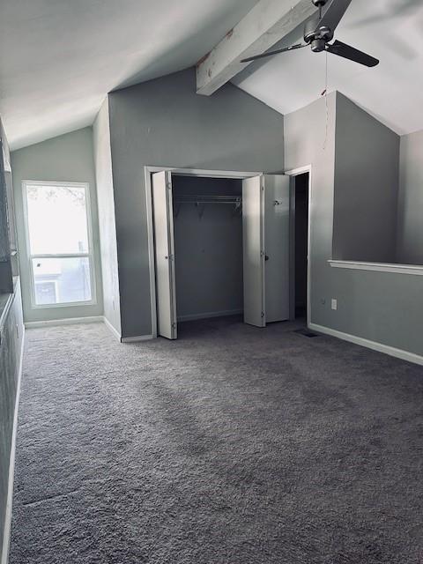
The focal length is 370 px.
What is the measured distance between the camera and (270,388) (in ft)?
9.96

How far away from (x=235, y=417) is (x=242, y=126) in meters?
3.81

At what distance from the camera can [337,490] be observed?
182 centimetres

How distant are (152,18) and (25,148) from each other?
319cm

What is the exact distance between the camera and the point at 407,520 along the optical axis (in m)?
1.62

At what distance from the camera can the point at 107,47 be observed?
2.89 metres

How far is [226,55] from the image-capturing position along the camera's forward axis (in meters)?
3.73

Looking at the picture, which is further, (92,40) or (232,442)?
(92,40)

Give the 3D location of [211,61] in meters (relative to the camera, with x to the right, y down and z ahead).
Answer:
(0.00, -2.43, 4.12)

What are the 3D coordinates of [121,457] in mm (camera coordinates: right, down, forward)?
(-515, 1002, 2137)

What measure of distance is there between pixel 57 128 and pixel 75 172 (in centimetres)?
71

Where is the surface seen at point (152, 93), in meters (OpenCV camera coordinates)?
(-0.69, -2.22, 4.43)

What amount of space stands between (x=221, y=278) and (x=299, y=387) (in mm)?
2934

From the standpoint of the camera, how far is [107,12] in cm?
235

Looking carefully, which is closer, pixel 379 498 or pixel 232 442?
pixel 379 498

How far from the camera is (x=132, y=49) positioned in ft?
10.4

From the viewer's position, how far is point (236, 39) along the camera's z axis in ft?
11.5

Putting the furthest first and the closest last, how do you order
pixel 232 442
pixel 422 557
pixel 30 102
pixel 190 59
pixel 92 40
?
pixel 190 59
pixel 30 102
pixel 92 40
pixel 232 442
pixel 422 557

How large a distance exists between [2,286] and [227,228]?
3533 mm

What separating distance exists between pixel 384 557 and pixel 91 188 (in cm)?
532

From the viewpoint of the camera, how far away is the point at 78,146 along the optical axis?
5359mm

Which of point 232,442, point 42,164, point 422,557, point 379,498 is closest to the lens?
point 422,557

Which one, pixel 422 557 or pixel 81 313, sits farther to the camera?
pixel 81 313
